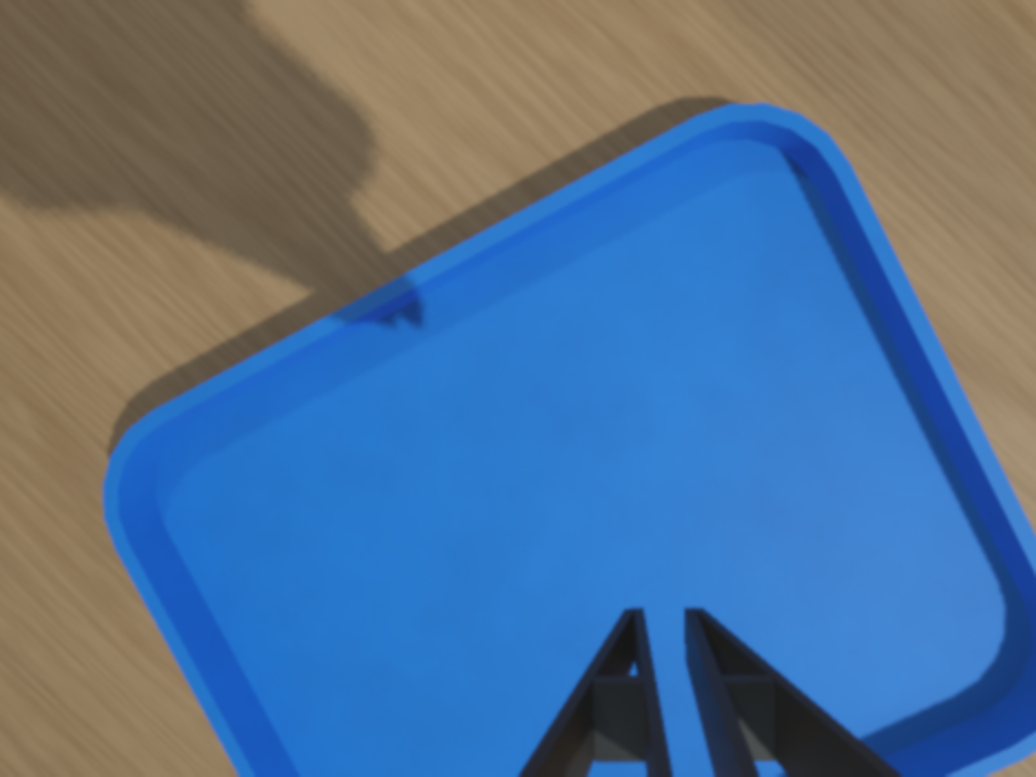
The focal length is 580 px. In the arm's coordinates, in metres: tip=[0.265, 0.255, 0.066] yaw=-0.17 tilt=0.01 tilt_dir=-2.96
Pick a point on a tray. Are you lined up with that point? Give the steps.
Tray: pixel (598, 474)
Going straight down, the gripper lands at: (634, 474)
Error right in the picture ≈ -0.014 m
Error up in the picture ≈ 0.000 m
Picture right, in the arm's axes = (cos(yaw), sin(yaw)) = (cos(-0.17), sin(-0.17)) = (0.986, -0.169)
Picture up, in the arm's axes = (-sin(yaw), cos(yaw)) = (0.169, 0.986)
Move = error right × picture right + error up × picture up = -0.014 × (0.986, -0.169) + 0.000 × (0.169, 0.986) = (-0.014, 0.002) m
New position = tip + move = (0.265, 0.255) + (-0.014, 0.002) = (0.251, 0.257) m
Length of the move = √((-0.014)² + 0.002²) = 0.014 m
Lined up (within 0.02 m)? 0.014 < 0.02, so yes
